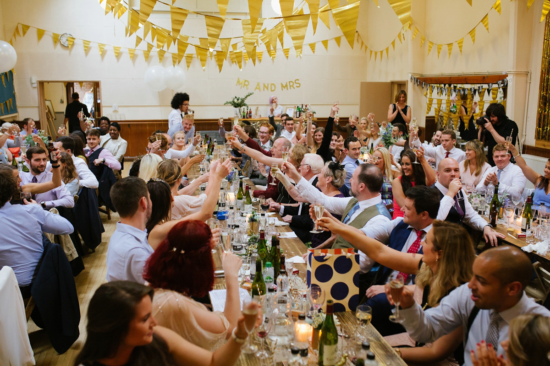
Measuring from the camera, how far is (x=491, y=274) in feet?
5.72

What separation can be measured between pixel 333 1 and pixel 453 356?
3862 mm

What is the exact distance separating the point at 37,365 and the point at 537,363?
124 inches

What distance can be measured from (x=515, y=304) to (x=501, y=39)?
24.1 feet

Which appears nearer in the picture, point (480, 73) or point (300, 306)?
point (300, 306)

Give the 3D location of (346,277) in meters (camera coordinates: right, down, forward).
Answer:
(0.35, 0.47, 2.18)

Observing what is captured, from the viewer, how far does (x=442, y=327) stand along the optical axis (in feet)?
6.66

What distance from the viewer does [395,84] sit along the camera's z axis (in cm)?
1183

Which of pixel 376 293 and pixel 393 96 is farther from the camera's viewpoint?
pixel 393 96

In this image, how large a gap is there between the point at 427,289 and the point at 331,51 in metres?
11.4

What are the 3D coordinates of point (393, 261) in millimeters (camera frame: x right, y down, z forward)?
(683, 451, 2559)

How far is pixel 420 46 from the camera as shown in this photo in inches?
409

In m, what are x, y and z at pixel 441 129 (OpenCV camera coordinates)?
(2.90, -0.94, 7.78)

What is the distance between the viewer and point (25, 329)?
2689 millimetres

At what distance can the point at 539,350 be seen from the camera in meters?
1.40

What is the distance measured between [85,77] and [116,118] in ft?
4.26

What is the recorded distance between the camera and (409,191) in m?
2.85

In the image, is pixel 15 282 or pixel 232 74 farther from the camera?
pixel 232 74

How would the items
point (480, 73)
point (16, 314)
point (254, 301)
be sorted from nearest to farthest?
1. point (254, 301)
2. point (16, 314)
3. point (480, 73)

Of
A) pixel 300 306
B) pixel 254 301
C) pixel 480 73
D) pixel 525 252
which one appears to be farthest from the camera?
pixel 480 73

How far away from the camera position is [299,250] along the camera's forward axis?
310 cm

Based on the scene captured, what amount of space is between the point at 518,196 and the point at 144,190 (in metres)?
3.81

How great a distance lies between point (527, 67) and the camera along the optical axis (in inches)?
285
